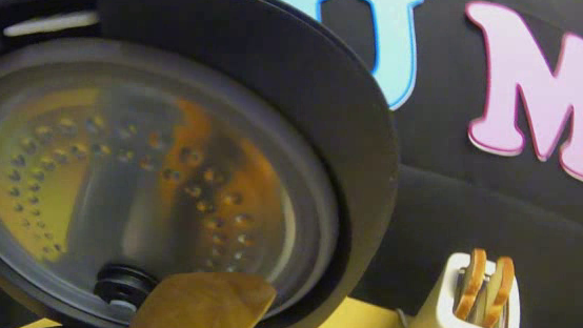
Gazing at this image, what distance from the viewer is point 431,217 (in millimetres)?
574

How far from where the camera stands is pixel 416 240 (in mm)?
590

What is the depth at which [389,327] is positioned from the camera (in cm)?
50.1

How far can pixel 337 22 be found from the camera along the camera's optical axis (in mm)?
614

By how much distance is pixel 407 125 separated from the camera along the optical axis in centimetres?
56.5

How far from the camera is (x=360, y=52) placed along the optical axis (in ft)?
2.020

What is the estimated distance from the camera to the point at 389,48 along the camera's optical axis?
553 mm

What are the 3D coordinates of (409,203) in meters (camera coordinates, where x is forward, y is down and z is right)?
(0.583, 0.071, 0.221)

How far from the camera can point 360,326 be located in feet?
1.636
